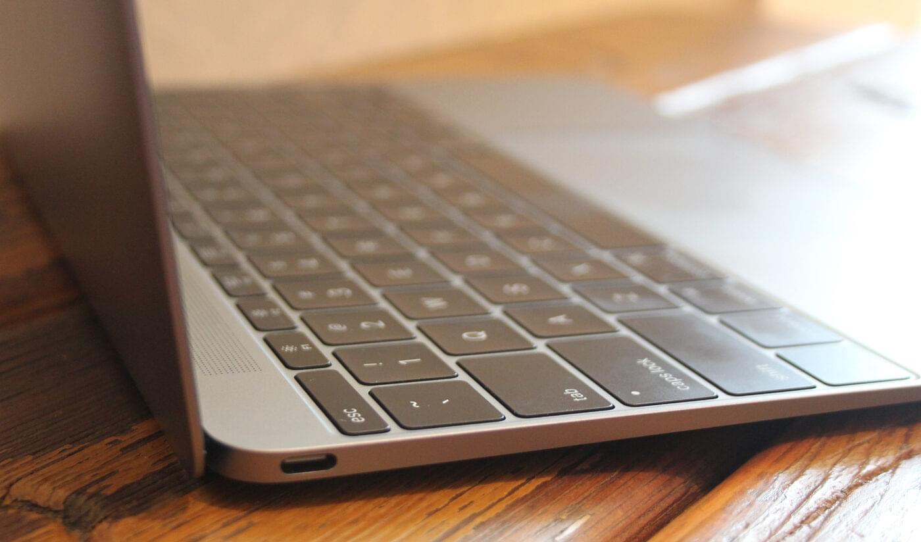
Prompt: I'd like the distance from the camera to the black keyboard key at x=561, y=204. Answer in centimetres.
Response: approx. 34.1 cm

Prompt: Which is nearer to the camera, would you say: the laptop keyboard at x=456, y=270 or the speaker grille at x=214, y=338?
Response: the speaker grille

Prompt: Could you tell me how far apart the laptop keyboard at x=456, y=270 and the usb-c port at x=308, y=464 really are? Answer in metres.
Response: approx. 0.084 m

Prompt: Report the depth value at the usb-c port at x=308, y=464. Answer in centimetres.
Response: approx. 21.4 cm

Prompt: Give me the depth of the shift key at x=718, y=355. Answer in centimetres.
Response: approx. 24.9 cm

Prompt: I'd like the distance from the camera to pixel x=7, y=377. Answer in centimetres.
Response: approx. 25.0 cm

